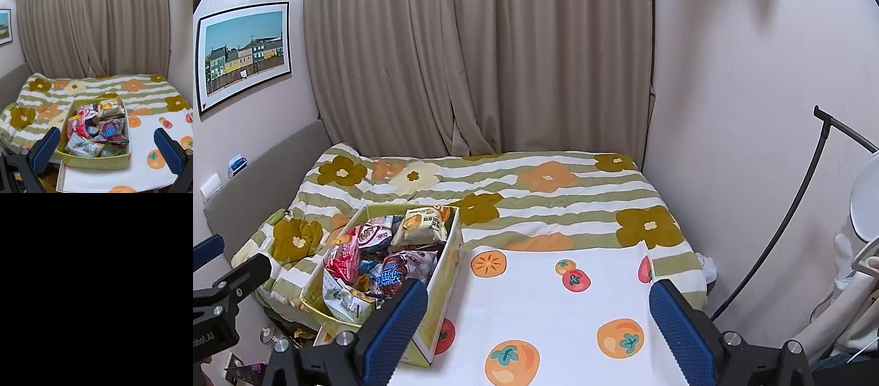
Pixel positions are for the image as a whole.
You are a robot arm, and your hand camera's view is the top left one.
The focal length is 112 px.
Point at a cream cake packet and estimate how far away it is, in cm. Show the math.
Position in the image: (110, 107)
Opposite edges: (98, 109), (121, 105)
Span in pixels = √((121 − 98)² + (109 − 105)²) = 23 px
Real span ≈ 11.4 cm
Distance = focal length × real span / span in pixels = 112 × 11.4 / 23 = 55.5 cm
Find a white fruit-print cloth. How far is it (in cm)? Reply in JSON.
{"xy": [143, 159], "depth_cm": 42.4}
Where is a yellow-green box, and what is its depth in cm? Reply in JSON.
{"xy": [94, 160], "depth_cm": 33.8}
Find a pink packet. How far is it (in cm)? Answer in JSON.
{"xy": [78, 128], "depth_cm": 38.9}
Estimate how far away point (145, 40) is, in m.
1.469
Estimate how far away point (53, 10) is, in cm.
115.8
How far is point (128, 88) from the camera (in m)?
1.369
